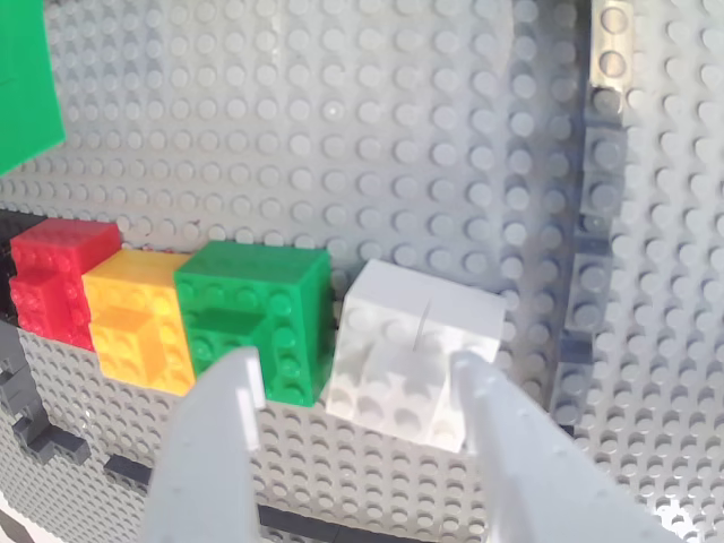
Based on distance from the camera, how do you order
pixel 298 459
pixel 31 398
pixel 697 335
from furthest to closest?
1. pixel 31 398
2. pixel 298 459
3. pixel 697 335

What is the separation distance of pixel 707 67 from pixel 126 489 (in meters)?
0.268

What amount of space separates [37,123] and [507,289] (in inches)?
5.52

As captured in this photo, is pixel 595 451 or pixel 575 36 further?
pixel 595 451

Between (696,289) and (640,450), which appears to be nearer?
(696,289)

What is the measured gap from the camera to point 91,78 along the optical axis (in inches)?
5.87

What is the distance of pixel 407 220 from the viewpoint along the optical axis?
141mm

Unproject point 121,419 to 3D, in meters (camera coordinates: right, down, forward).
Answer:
(-0.106, 0.066, 0.207)

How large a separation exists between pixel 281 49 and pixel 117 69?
52 mm

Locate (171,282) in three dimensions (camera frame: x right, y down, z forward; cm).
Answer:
(-5.5, 0.8, 14.3)

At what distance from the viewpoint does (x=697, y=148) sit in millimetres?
117

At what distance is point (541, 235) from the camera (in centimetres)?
13.4

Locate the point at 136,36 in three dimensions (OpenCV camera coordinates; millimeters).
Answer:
(-69, -56, 141)

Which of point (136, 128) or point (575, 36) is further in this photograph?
point (136, 128)

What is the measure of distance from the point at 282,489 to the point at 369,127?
12.7 centimetres

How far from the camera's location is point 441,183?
0.445 feet

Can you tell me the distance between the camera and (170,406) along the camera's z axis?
0.194 meters

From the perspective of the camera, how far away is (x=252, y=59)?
135 millimetres

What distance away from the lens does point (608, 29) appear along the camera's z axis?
0.097 m

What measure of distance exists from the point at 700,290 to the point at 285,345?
98 mm

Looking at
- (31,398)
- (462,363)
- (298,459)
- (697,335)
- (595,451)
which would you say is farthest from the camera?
(31,398)

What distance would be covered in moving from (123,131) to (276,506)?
0.137 meters

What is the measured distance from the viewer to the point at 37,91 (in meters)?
0.148
